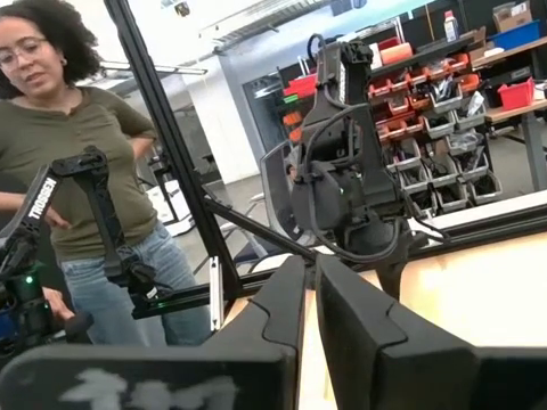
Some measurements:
At what distance from the camera does the spot at pixel x=407, y=33 appear? Tell me briefly. -> Depth: 3.55 m.
Tell me the distance from the viewpoint to the spot at pixel x=264, y=75. Tell me briefly. -> The depth is 4.69 m.
Is the spot at pixel x=219, y=182 nearer the camera than the spot at pixel x=391, y=130, or is it the reverse? Tell me briefly. -> The spot at pixel x=391, y=130, by the look of it.
depth from camera for the spot at pixel x=486, y=218
Tell me briefly. -> The spot at pixel x=486, y=218 sits about 0.71 m away.
Depth to the spot at pixel x=546, y=358, please. Tell me briefly. -> 0.03 m or so.
Quick one: depth of the spot at pixel x=321, y=169? Tell me briefly. -> Close to 0.42 m.
Can you estimate how far the spot at pixel x=546, y=358 is from the spot at pixel x=321, y=169? Tell me briefly. -> It's about 0.39 m.
